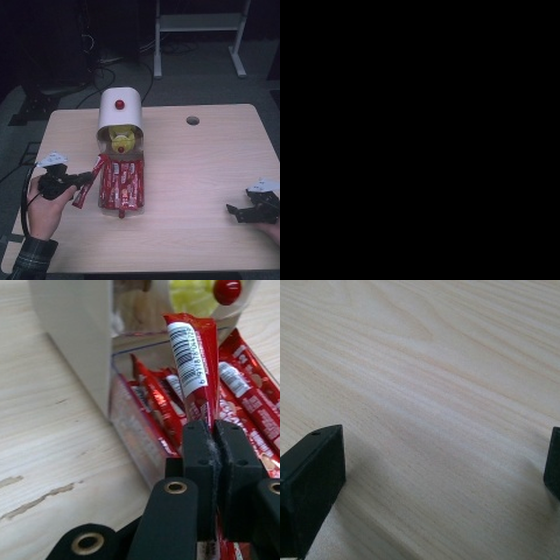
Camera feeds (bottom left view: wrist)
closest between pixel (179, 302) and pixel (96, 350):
Pixel (179, 302)
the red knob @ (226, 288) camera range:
156 mm
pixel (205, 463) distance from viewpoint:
78 mm
